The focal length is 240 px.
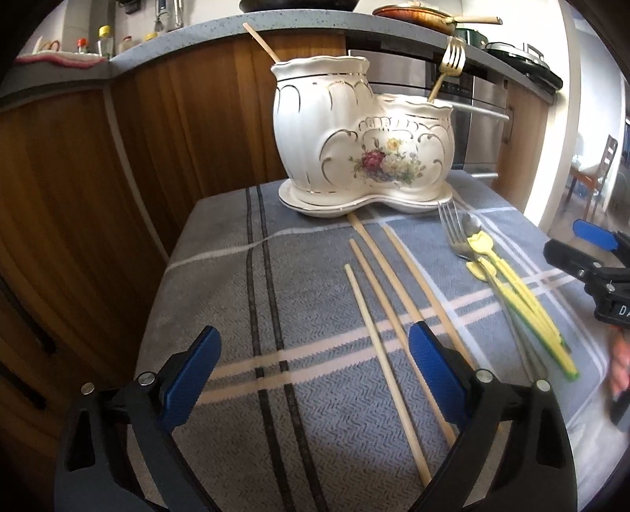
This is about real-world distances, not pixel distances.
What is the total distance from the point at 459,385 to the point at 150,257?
53.9cm

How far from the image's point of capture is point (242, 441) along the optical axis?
94 millimetres

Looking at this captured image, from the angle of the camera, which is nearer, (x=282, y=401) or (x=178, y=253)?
(x=282, y=401)

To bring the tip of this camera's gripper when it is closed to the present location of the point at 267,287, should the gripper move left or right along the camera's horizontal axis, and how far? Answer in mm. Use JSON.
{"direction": "left", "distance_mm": 35}

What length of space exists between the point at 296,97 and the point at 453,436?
241 millimetres

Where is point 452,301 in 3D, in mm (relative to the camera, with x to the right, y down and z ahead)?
(98, 29, 152)

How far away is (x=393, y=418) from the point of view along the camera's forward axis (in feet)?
0.33

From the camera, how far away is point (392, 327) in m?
0.14

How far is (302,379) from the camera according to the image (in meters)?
0.12

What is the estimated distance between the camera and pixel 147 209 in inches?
16.73

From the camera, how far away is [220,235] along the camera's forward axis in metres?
0.23

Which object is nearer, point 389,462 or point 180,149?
point 389,462

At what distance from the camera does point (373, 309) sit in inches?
6.07

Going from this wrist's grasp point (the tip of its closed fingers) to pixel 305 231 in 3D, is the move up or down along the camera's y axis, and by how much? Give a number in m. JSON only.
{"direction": "up", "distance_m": 0.062}

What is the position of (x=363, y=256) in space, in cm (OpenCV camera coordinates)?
(3.9, -0.4, 19.5)

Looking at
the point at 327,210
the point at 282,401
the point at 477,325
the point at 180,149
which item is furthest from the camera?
the point at 180,149

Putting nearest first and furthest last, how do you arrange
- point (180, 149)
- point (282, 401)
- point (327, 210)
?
point (282, 401), point (327, 210), point (180, 149)

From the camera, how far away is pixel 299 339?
142 mm

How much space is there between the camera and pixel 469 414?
0.171 feet

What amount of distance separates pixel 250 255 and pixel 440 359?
16.8 cm

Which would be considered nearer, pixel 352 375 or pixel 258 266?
pixel 352 375

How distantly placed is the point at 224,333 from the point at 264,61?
0.45m

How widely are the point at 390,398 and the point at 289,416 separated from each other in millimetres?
54

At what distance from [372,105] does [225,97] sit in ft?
1.06

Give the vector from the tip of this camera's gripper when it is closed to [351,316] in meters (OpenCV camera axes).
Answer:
(0.023, 0.001, 0.021)

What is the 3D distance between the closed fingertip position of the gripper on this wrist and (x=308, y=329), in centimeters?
1.9

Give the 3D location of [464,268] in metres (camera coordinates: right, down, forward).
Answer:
(0.124, 0.007, 0.175)
